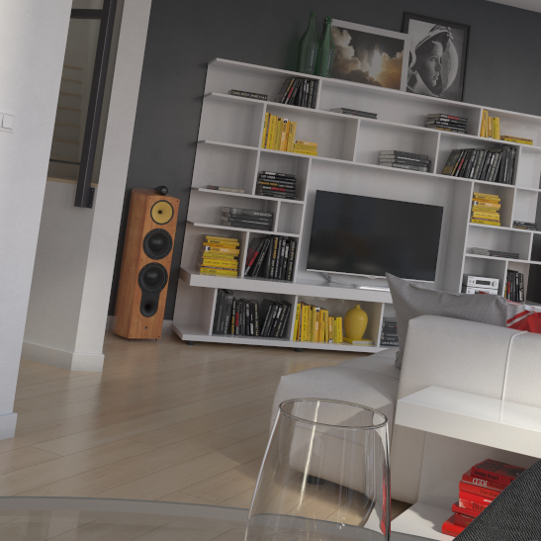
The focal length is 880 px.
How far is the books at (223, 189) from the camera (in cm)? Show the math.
Opposite edges: (205, 186), (245, 191)
Physical size ≈ 29.3 cm
Size in the image = √((245 − 205)² + (191 − 186)²) = 40 px
Distance = focal length × physical size / size in the image = 880 × 29.3 / 40 = 644.6 cm
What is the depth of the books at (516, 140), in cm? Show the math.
Opposite edges: (500, 137), (532, 142)
Physical size ≈ 27.2 cm
Size in the image = √((532 − 500)² + (142 − 137)²) = 32 px
Distance = focal length × physical size / size in the image = 880 × 27.2 / 32 = 748.0 cm
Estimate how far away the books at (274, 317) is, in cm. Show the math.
Opposite edges: (276, 302), (268, 336)
Physical size ≈ 26.5 cm
Size in the image = √((276 − 268)² + (336 − 302)²) = 35 px
Distance = focal length × physical size / size in the image = 880 × 26.5 / 35 = 666.3 cm
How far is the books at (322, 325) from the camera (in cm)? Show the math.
Opposite edges: (323, 308), (321, 342)
Physical size ≈ 25.3 cm
Size in the image = √((323 − 321)² + (342 − 308)²) = 34 px
Distance = focal length × physical size / size in the image = 880 × 25.3 / 34 = 654.8 cm
